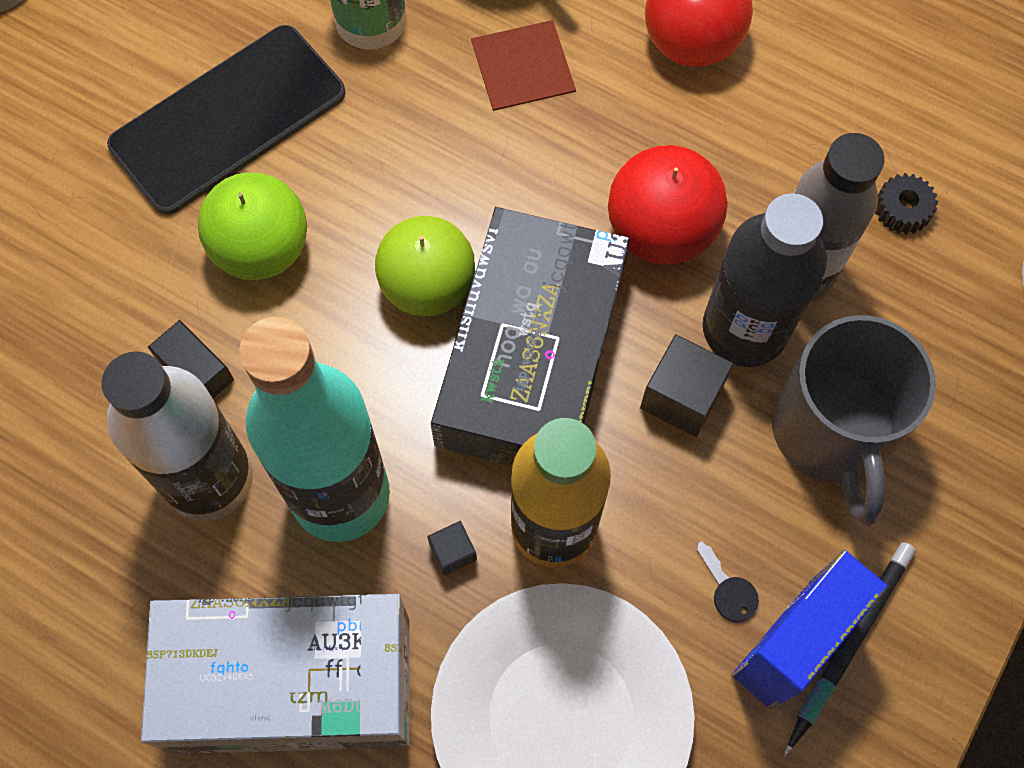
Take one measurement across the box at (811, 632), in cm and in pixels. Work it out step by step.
Real size ≈ 3.1 cm
Edges: (785, 610), (834, 651)
Apparent size = sqrt((834 - 785)^2 + (651 - 610)^2) = 64 px
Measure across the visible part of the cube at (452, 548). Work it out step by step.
Real size ≈ 2.5 cm
Edges: (443, 528), (461, 567)
Apparent size = sqrt((461 - 443)^2 + (567 - 528)^2) = 43 px
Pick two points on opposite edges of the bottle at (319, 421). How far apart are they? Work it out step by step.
Real size ≈ 5.8 cm
Edges: (259, 458), (361, 397)
Apparent size = sqrt((361 - 259)^2 + (458 - 397)^2) = 119 px
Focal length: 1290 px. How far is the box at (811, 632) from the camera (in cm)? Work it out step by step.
Depth = focal length * real size / apparent size = 1290 * 3.1 / 64 = 62.5 cm
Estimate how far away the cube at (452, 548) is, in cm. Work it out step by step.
Depth = focal length * real size / apparent size = 1290 * 2.5 / 43 = 75.0 cm
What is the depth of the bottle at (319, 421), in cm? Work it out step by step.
Depth = focal length * real size / apparent size = 1290 * 5.8 / 119 = 62.9 cm
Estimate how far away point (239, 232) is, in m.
0.767
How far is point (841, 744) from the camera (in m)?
0.721
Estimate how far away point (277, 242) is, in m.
0.774
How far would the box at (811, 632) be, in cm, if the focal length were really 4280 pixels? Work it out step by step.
Depth = focal length * real size / apparent size = 4280 * 3.1 / 64 = 207.3 cm
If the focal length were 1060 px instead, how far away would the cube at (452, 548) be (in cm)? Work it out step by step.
Depth = focal length * real size / apparent size = 1060 * 2.5 / 43 = 61.6 cm
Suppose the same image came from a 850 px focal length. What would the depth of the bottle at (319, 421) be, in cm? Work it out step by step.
Depth = focal length * real size / apparent size = 850 * 5.8 / 119 = 41.4 cm
